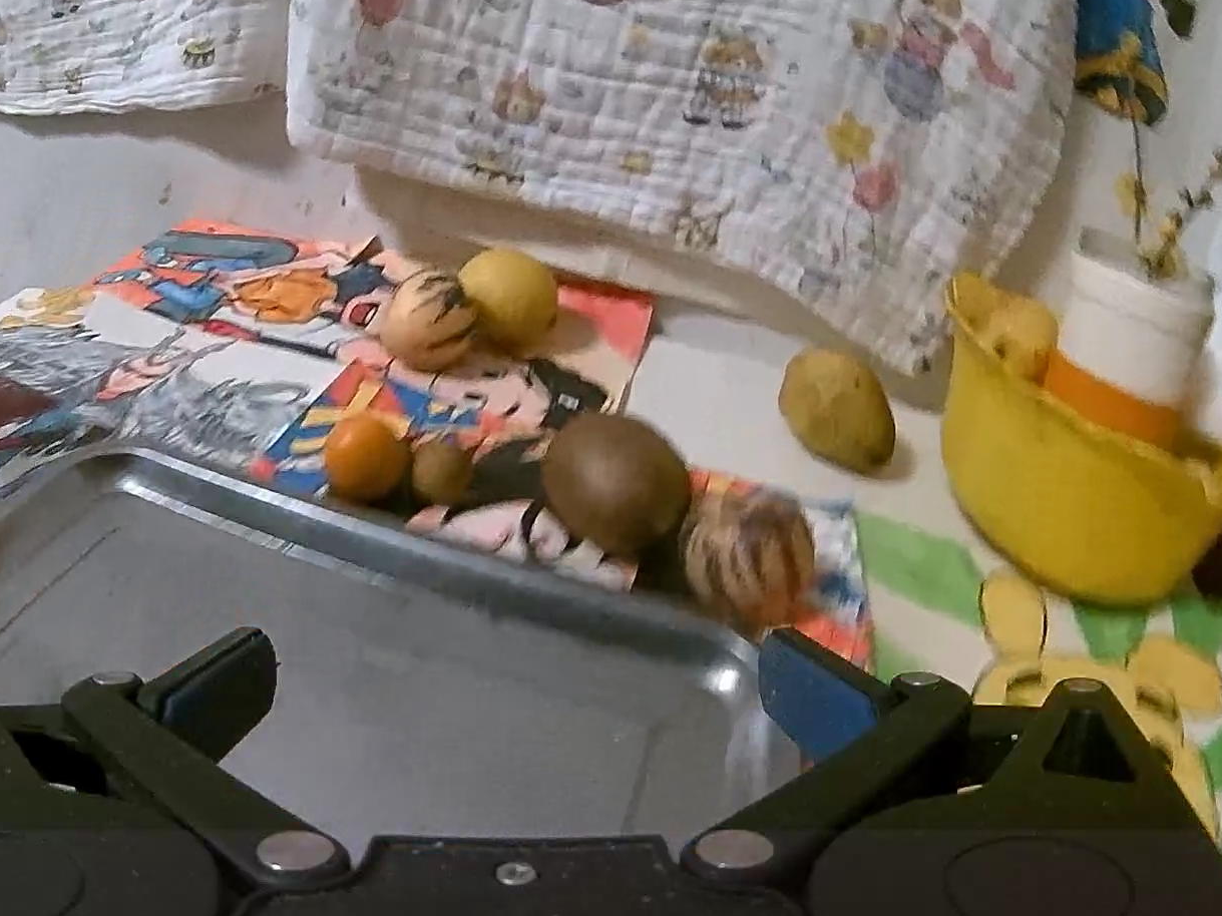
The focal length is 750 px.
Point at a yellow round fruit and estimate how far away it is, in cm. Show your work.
Pixel: (510, 290)
Edge pixels: (493, 248), (535, 343)
Size in pixels = sqrt((535 - 493)^2 + (343 - 248)^2) = 104 px
True size: about 6.2 cm
Depth = focal length * true size / size in pixels = 750 * 6.2 / 104 = 44.7 cm
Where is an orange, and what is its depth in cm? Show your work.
Pixel: (366, 457)
Edge pixels: (332, 431), (392, 491)
Size in pixels = sqrt((392 - 332)^2 + (491 - 431)^2) = 85 px
True size: about 3.4 cm
Depth = focal length * true size / size in pixels = 750 * 3.4 / 85 = 30.0 cm
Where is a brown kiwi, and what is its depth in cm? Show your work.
Pixel: (617, 484)
Edge pixels: (569, 528), (661, 436)
Size in pixels = sqrt((661 - 569)^2 + (528 - 436)^2) = 130 px
True size: about 5.0 cm
Depth = focal length * true size / size in pixels = 750 * 5.0 / 130 = 28.8 cm
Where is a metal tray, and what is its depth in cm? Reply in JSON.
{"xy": [455, 693], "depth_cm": 23.0}
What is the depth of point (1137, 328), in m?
0.244
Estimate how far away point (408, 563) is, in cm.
26.8
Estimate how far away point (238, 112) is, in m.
0.500
